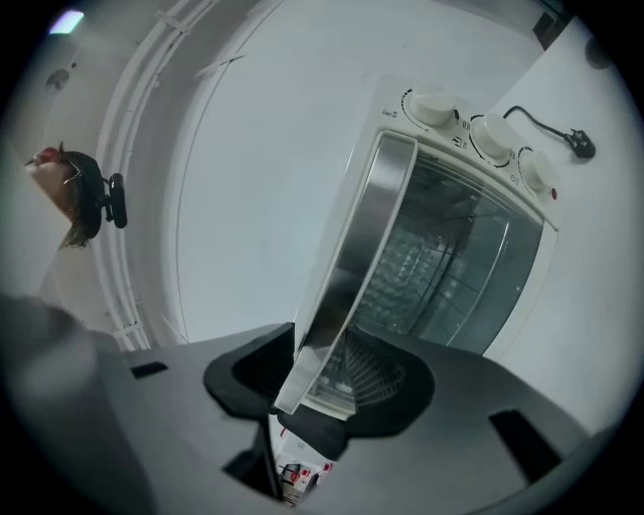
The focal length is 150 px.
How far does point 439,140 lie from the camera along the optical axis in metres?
0.084

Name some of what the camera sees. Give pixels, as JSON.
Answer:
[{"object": "silver handle", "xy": [355, 251]}]
